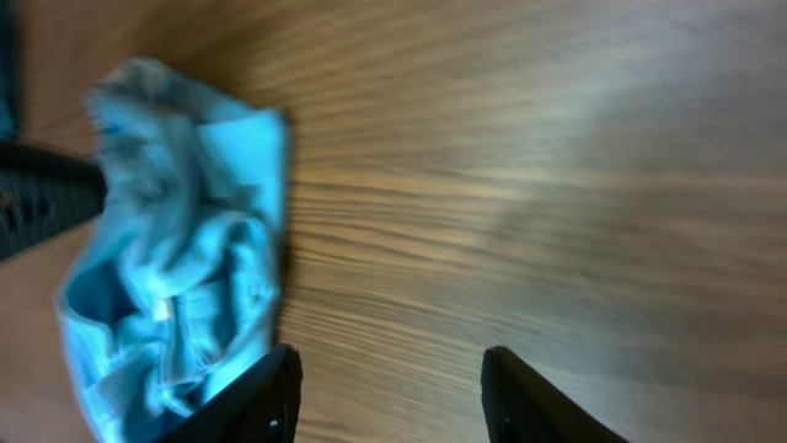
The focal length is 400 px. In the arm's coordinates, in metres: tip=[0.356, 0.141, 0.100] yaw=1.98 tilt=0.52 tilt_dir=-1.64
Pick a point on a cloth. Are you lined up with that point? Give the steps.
Cloth: at (167, 299)
Spot straight below the gripper: (494, 255)
Gap right in the picture ≈ -0.179 m
Gap up in the picture ≈ -0.039 m
Picture right, in the arm's axes = (cos(yaw), sin(yaw)) = (cos(1.98), sin(1.98)) = (-0.398, 0.917)
Picture up, in the arm's axes = (-sin(yaw), cos(yaw)) = (-0.917, -0.398)
Move = gap right × picture right + gap up × picture up = -0.179 × (-0.398, 0.917) + (-0.039) × (-0.917, -0.398) = (0.107, -0.149) m
New position = tip + move = (0.356, 0.141) + (0.107, -0.149) = (0.463, -0.008) m
Length of the move = √(0.107² + (-0.149)²) = 0.183 m
Lined up (within 0.02 m)? 0.183 ≥ 0.02, so no
